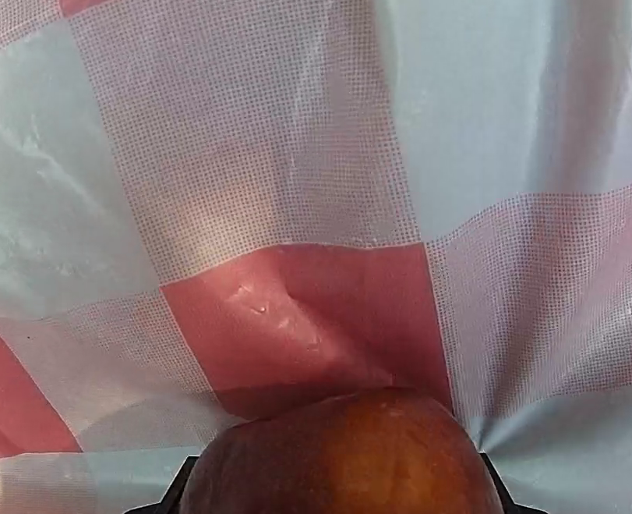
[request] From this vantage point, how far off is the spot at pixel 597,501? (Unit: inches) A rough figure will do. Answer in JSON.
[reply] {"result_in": 4}
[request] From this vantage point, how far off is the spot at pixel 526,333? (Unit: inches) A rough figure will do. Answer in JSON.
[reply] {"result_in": 4}
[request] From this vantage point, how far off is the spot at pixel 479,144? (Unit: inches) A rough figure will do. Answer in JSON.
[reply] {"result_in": 3}
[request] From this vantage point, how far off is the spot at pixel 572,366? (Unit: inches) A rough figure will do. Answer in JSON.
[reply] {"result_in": 4}
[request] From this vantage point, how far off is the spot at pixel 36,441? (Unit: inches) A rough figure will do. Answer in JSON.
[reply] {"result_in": 5}
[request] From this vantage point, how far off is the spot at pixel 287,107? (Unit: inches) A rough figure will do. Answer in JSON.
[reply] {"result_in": 3}
